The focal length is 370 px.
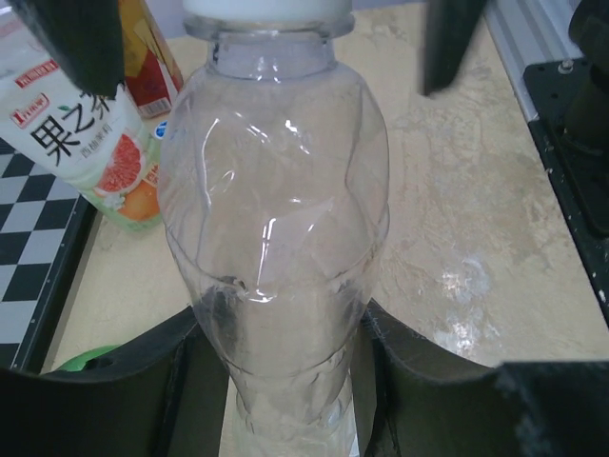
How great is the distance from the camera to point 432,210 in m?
0.323

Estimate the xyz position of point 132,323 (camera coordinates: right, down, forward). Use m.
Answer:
(-0.150, 0.077, 0.311)

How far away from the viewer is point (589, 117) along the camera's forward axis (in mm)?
297

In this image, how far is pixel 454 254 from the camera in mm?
300

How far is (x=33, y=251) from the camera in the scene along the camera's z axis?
1.113 feet

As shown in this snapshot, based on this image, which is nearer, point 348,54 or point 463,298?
point 463,298

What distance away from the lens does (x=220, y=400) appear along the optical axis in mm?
115

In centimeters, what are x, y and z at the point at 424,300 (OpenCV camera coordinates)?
(8.8, 5.3, 28.5)

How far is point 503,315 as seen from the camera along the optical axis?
27.0 cm

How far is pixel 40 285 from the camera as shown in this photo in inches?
12.60

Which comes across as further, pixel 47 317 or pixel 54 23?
pixel 47 317

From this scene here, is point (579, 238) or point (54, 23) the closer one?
point (54, 23)

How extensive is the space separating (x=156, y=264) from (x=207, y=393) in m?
0.262

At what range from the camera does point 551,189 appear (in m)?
0.316

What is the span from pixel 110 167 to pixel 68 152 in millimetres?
30

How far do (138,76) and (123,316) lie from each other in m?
0.250

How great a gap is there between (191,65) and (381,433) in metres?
0.511
